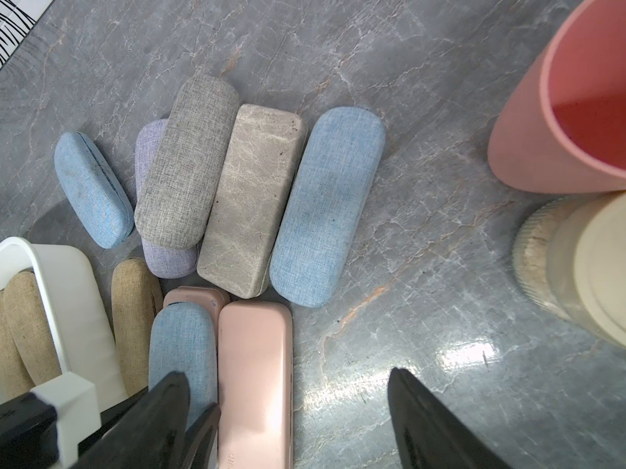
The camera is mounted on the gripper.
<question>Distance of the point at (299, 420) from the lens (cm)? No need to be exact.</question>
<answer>26</answer>
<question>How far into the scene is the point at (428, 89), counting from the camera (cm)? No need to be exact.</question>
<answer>23</answer>
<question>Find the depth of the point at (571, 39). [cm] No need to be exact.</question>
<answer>13</answer>
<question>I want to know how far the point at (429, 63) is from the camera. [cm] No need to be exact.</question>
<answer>23</answer>
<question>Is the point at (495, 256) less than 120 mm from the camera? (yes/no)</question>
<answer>No</answer>
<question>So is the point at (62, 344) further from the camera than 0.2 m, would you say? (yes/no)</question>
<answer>Yes</answer>
